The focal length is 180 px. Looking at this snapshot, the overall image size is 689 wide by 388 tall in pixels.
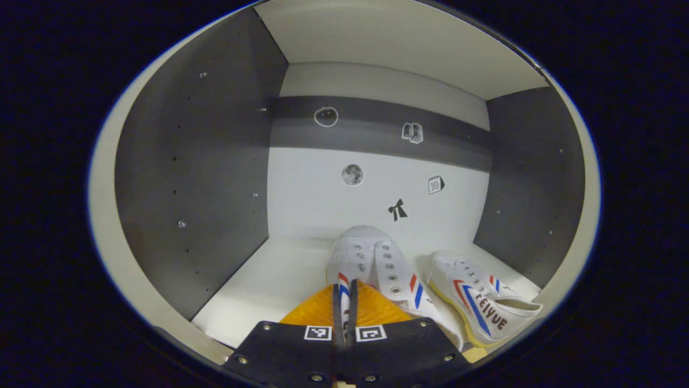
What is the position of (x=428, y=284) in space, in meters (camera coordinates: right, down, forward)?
(0.128, 0.151, 0.206)

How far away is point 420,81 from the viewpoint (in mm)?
272

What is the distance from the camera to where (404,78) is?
0.894 feet

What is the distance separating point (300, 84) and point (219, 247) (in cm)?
35.7

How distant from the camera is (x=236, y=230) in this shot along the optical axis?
0.714 feet

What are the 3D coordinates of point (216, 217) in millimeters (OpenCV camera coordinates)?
(-157, 30, 168)

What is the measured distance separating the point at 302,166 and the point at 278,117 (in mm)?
127

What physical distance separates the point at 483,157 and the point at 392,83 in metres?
0.292

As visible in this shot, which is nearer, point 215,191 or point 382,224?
point 215,191

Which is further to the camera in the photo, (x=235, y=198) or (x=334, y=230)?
(x=334, y=230)

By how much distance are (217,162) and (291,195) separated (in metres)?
0.183

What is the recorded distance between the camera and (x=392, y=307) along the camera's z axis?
8.4 centimetres

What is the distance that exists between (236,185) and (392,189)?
277mm

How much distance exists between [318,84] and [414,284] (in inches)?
15.52

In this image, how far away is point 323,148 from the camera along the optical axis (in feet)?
1.018

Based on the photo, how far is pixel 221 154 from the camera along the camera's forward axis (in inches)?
6.49

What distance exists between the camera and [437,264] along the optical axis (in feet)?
0.689

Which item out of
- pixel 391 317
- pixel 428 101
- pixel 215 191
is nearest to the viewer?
pixel 391 317

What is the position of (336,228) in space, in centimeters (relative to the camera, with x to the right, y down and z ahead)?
(-1.6, 7.4, 34.8)

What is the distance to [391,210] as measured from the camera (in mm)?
342

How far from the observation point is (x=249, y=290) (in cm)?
17.3

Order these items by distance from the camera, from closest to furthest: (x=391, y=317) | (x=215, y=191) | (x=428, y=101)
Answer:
(x=391, y=317)
(x=215, y=191)
(x=428, y=101)

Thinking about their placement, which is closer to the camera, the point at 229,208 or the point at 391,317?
the point at 391,317
